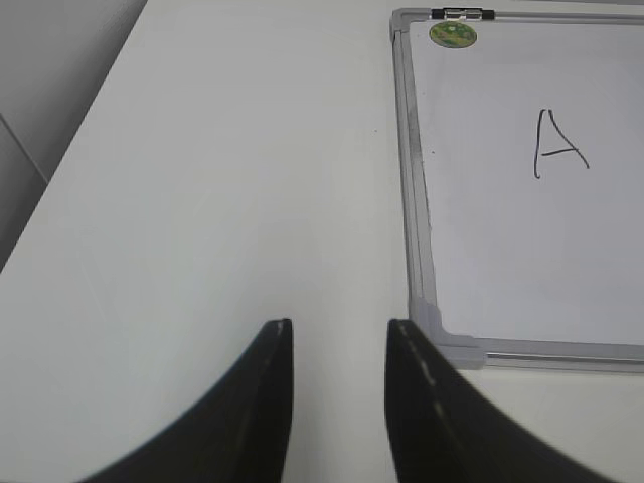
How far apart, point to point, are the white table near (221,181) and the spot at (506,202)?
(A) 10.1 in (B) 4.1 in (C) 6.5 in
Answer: (A) 10.1 in
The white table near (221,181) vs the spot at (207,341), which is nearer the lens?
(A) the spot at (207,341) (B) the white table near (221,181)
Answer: (A) the spot at (207,341)
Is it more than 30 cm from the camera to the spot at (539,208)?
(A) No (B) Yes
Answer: (B) Yes
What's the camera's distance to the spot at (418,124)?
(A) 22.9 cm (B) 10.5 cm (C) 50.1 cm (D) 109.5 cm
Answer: (C) 50.1 cm
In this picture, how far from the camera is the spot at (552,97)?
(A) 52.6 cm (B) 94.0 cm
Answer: (A) 52.6 cm
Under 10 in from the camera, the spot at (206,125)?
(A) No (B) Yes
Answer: (A) No
